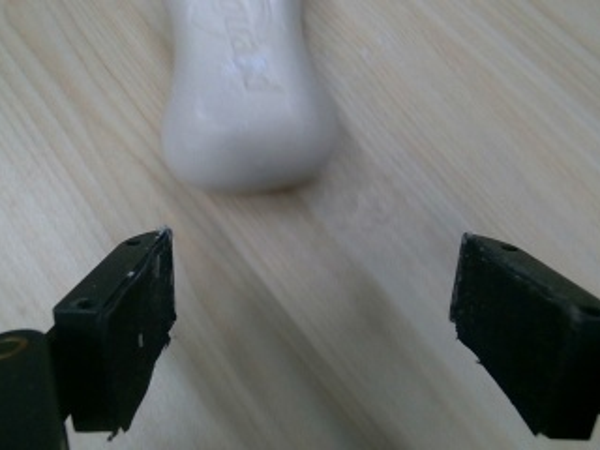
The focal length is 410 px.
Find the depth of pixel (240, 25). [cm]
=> 11.1 cm
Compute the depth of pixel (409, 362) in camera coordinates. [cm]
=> 13.1 cm
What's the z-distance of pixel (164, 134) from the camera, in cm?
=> 11.4 cm
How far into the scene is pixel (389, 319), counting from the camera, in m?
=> 0.132 m
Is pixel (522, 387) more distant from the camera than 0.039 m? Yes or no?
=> Yes
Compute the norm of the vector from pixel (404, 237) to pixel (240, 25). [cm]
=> 8.2 cm
